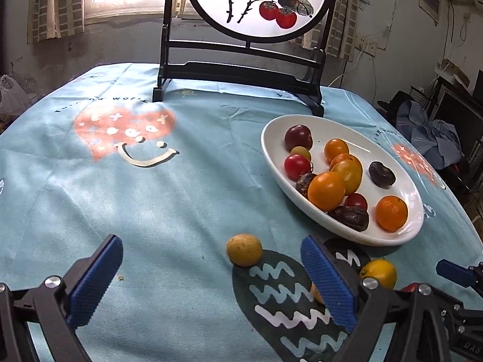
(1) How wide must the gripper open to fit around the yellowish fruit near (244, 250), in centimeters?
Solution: about 2.9 cm
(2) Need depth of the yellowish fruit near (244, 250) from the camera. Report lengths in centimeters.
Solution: about 16.0 cm
